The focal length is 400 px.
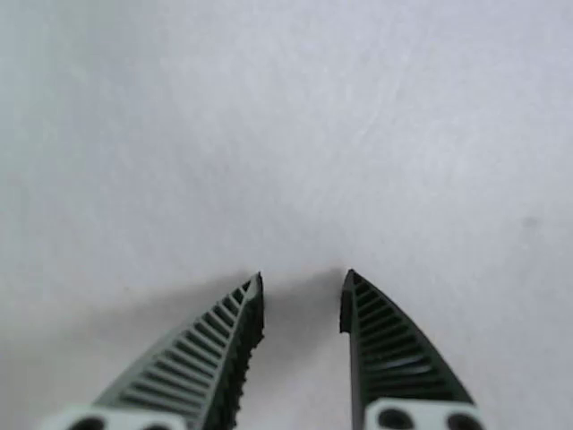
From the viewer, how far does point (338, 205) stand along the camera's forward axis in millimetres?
141

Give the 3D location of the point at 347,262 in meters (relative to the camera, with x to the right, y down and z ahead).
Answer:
(0.021, 0.016, 0.140)

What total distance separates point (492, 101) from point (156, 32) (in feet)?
0.397

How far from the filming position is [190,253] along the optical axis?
0.134 meters

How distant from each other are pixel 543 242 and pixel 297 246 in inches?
3.55

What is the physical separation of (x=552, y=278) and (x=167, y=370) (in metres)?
0.136

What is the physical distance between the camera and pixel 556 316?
0.479ft

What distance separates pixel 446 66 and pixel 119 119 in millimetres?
116

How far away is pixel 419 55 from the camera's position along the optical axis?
0.147m

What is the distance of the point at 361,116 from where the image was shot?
0.144 m

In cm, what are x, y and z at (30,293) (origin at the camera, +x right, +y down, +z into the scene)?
(-8.1, 2.4, 12.8)

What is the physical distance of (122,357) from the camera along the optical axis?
5.12 inches

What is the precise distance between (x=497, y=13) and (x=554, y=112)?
0.136 feet

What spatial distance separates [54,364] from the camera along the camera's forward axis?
128 mm

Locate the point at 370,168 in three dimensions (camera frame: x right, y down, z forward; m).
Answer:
(0.030, -0.017, 0.143)

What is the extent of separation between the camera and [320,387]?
137 millimetres

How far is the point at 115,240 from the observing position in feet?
0.433

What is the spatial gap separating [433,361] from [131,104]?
11.8 centimetres
